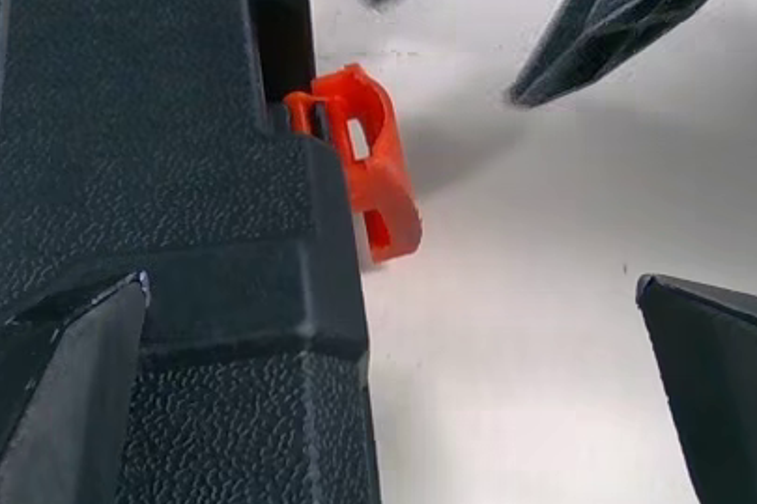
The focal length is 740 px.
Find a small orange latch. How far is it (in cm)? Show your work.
Position in the image: (342, 98)
Edge pixels: (320, 78), (419, 241)
Span in pixels = sqrt((419 - 320)**2 + (241 - 78)**2) = 191 px
Physical span ~ 4.0 cm
Distance = focal length * physical span / span in pixels = 740 * 4.0 / 191 = 15.5 cm
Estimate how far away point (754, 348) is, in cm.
7.6
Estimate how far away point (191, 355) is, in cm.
10.3
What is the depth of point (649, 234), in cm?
18.3
